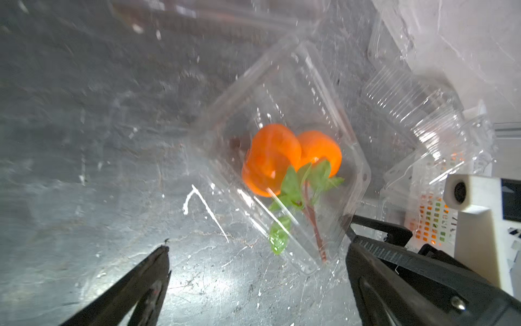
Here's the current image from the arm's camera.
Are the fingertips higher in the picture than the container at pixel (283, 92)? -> No
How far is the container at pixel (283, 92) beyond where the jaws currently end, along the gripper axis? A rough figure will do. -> Approx. 0.17 m
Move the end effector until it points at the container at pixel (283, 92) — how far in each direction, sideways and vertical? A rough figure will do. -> Right: 0.03 m, then up: 0.05 m
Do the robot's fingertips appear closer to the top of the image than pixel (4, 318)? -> Yes
